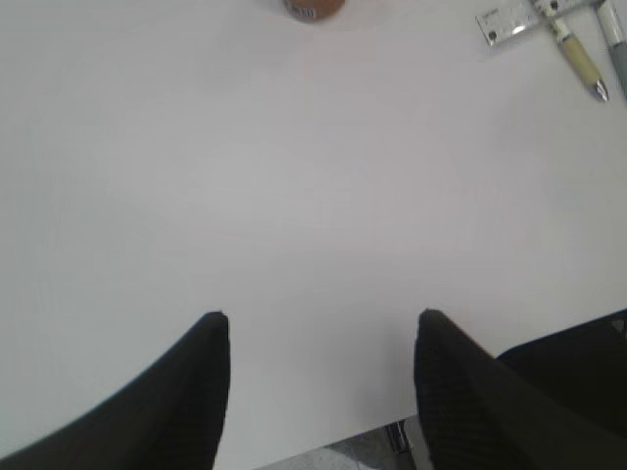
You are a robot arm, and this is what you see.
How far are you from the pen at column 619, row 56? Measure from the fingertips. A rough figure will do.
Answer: About 0.36 m.
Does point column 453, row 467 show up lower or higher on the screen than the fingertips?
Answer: Lower.
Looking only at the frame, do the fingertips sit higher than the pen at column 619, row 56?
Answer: No.
